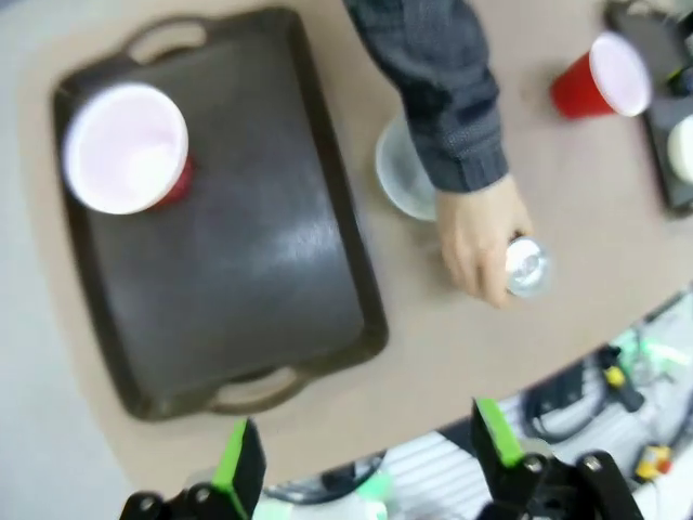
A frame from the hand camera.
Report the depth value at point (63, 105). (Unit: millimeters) 313
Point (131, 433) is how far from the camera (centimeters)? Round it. 36
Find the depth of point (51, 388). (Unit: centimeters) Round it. 34
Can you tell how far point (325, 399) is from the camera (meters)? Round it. 0.41
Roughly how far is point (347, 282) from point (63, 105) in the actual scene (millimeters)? 359
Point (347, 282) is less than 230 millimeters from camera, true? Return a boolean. false
